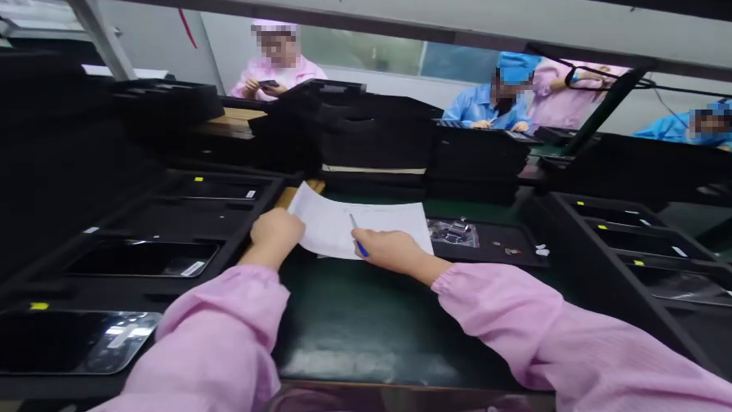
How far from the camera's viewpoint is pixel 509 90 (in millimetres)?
1284

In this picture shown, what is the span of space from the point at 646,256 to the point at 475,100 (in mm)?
1411

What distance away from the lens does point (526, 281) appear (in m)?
0.272

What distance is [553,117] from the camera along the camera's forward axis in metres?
1.519

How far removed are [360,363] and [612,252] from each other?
0.445 m

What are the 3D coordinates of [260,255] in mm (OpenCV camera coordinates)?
(-128, 81, 328)

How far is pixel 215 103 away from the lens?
3.370 feet

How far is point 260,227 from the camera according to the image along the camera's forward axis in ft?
1.235

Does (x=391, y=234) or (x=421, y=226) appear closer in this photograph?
(x=391, y=234)

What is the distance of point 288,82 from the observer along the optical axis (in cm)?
134.5

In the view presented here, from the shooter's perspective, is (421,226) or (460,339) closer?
(460,339)

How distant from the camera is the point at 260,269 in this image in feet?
0.990

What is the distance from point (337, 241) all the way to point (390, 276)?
12.2cm

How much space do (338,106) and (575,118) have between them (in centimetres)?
166.9

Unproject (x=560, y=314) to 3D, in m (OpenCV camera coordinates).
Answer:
(0.190, 0.141, 0.226)

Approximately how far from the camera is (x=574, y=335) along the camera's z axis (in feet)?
0.673

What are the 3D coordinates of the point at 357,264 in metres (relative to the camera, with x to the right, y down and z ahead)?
(-0.013, 0.134, 0.441)

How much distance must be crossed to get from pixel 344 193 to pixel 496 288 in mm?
468

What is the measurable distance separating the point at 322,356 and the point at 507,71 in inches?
61.75

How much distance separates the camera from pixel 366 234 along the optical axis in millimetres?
372
